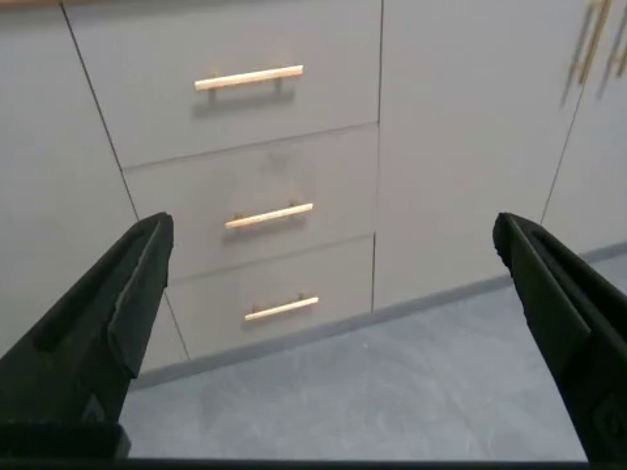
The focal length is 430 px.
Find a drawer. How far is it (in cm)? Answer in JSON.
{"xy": [157, 45], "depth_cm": 52.2}
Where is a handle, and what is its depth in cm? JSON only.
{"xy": [285, 72], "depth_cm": 57.8}
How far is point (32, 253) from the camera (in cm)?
62.8
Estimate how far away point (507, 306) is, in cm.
104.0
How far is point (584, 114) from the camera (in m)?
0.80
